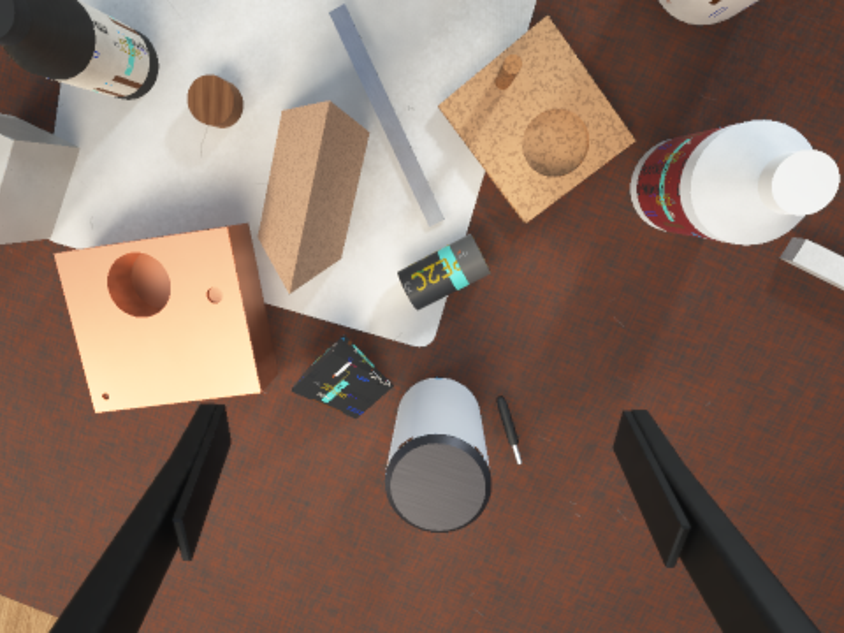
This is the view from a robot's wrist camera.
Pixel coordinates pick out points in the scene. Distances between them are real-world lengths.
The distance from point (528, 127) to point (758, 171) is 17 cm.
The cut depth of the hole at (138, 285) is 3 cm.
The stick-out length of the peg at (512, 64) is 6 cm.
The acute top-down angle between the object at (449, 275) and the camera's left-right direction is 28 degrees.
